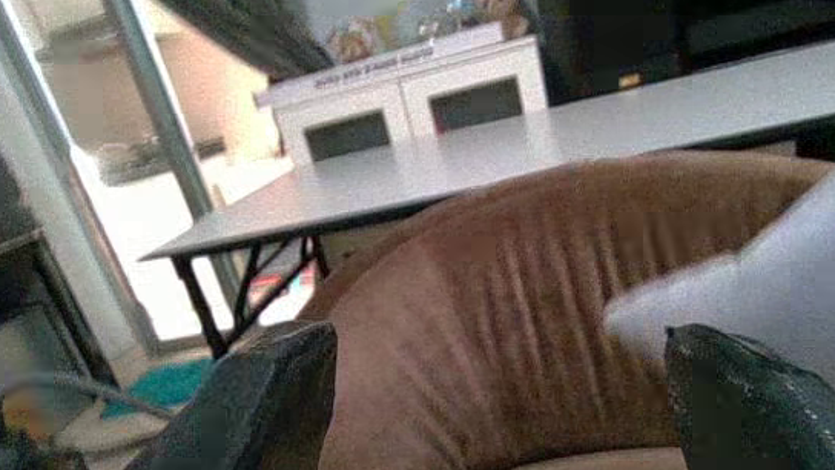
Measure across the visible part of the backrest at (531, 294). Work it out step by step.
Real size ≈ 37.4 cm
Edge pixels: (487, 191), (599, 450)
Apparent size = sqrt((599 - 487)^2 + (450 - 191)^2) = 282 px
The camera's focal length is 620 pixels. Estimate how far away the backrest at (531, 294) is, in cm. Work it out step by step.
Depth = focal length * real size / apparent size = 620 * 37.4 / 282 = 82.2 cm
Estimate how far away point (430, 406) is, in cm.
76.8
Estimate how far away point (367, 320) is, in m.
0.76
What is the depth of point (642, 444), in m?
0.79
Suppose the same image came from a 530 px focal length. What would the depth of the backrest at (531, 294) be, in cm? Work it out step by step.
Depth = focal length * real size / apparent size = 530 * 37.4 / 282 = 70.3 cm
